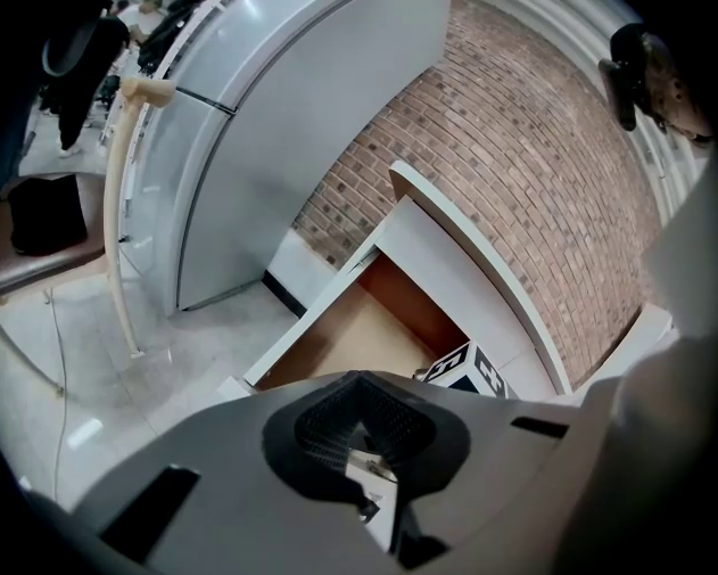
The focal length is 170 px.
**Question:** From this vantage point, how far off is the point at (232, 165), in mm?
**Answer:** 309 mm.

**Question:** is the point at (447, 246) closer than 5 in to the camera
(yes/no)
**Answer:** No.

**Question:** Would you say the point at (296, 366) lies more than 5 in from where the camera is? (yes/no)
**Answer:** Yes.

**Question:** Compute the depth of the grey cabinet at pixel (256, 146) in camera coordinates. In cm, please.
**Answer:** 31.9 cm.

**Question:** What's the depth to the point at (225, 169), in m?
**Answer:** 0.300 m.

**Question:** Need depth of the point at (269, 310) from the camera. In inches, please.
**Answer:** 32.0 in.

